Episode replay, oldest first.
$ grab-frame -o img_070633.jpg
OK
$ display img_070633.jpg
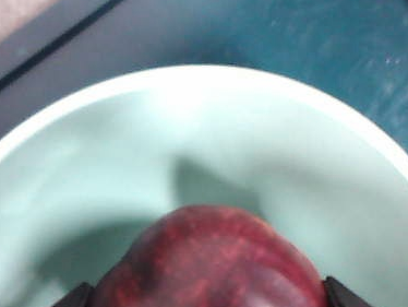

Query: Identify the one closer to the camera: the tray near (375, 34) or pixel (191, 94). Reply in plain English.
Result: Pretty sure it's pixel (191, 94).
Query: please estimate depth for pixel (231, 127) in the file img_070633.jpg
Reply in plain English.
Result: I'd say 5.2 inches.
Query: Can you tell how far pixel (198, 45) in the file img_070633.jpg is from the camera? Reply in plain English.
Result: Approximately 6.7 inches.
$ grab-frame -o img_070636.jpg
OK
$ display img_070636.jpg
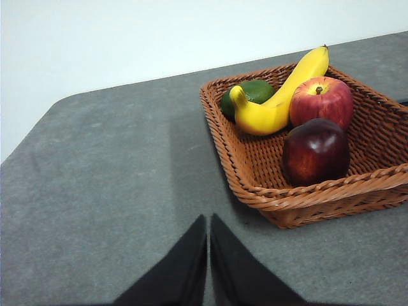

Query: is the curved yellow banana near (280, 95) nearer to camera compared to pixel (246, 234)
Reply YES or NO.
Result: NO
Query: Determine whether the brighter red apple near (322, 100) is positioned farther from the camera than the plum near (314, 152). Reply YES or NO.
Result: YES
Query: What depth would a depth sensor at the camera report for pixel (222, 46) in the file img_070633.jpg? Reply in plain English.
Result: Its depth is about 6.8 inches.
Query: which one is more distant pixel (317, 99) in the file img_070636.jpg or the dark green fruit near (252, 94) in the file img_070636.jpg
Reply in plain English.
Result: The dark green fruit near (252, 94) in the file img_070636.jpg, by depth.
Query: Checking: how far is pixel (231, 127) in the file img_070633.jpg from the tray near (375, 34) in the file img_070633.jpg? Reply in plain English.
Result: approx 3.2 inches
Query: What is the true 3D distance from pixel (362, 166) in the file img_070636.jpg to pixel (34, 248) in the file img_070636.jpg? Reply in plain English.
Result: My estimate is 13.7 inches.
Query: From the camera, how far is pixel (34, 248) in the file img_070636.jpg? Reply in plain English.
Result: Approximately 11.5 inches.
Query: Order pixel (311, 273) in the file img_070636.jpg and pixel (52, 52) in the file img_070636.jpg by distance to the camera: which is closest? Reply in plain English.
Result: Pixel (311, 273) in the file img_070636.jpg is closest.
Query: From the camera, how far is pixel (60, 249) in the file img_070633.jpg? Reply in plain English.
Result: Roughly 5.6 inches.
